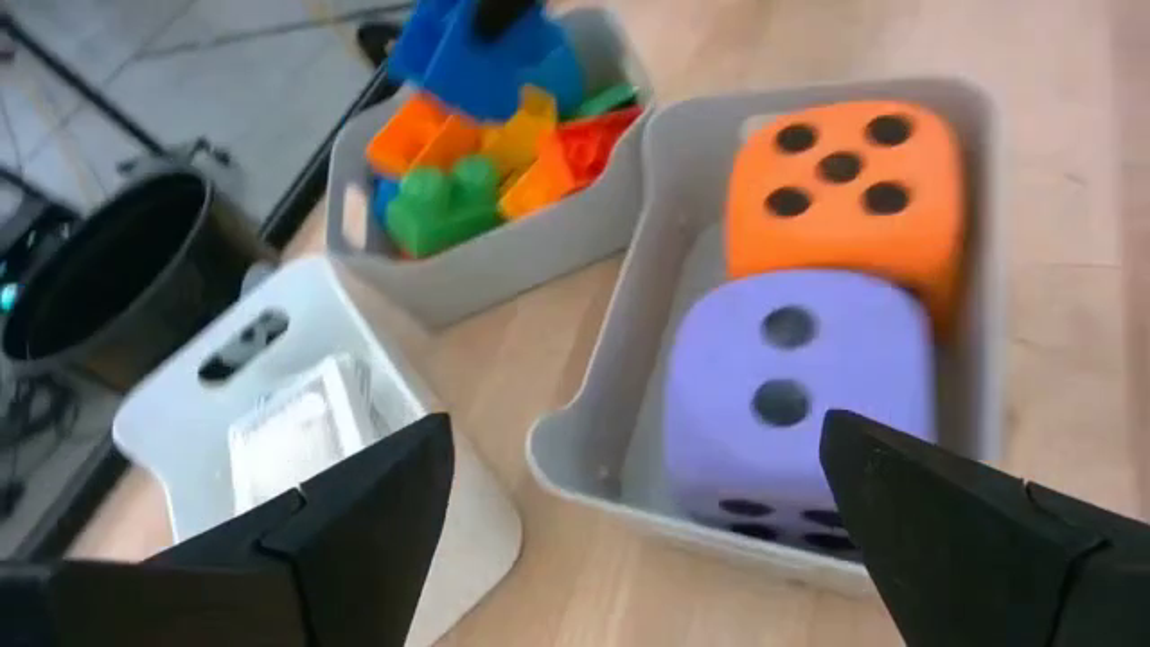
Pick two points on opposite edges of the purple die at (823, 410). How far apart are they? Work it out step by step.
Physical span ≈ 7.9 cm
Edge pixels: (665, 390), (934, 424)
Span in the image = sqrt((934 - 665)^2 + (424 - 390)^2) = 271 px
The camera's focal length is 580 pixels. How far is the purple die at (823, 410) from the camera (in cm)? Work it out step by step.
Depth = focal length * physical span / span in the image = 580 * 7.9 / 271 = 16.9 cm
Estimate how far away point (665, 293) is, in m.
0.301
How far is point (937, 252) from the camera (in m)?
0.193
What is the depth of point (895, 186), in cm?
20.3
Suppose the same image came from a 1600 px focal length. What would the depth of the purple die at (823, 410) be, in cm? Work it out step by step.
Depth = focal length * physical span / span in the image = 1600 * 7.9 / 271 = 46.6 cm
